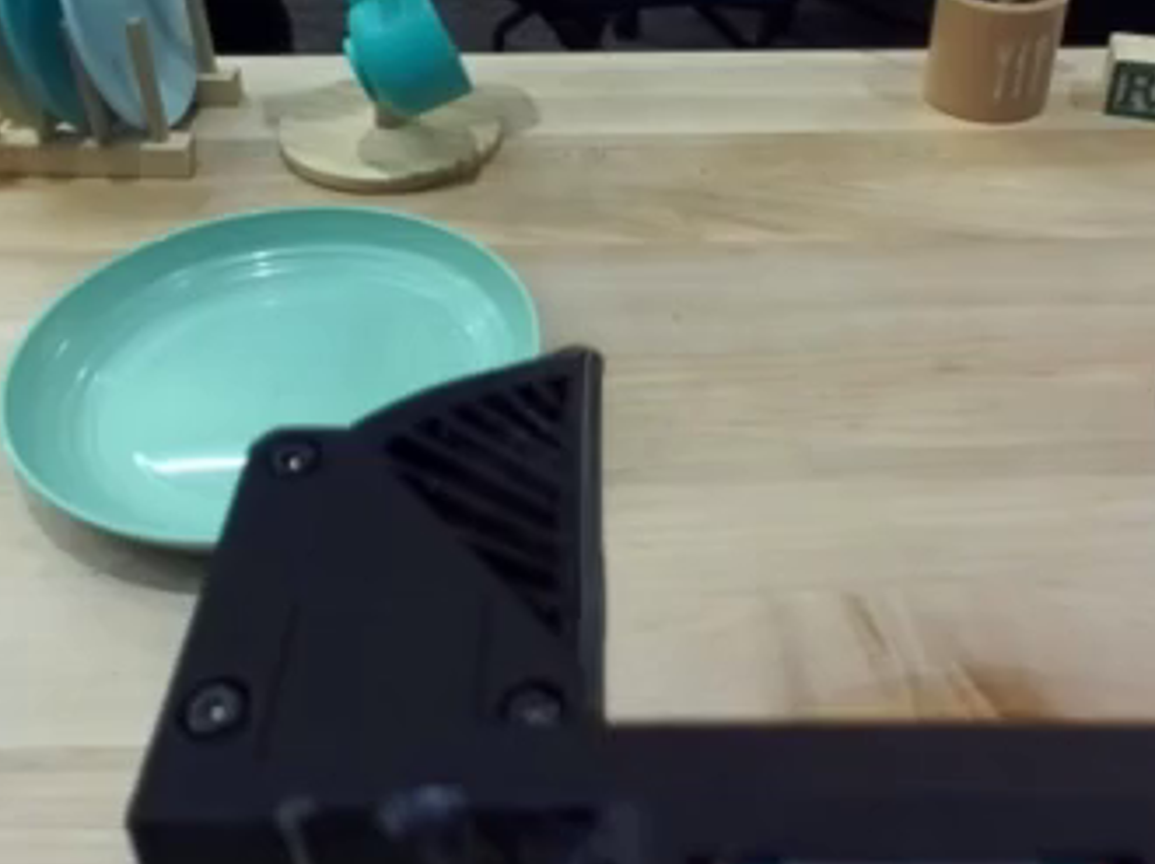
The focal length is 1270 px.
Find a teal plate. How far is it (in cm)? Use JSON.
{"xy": [285, 313], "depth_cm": 47.4}
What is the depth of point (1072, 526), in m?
0.399
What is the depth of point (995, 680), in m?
0.352
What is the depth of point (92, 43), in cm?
52.1
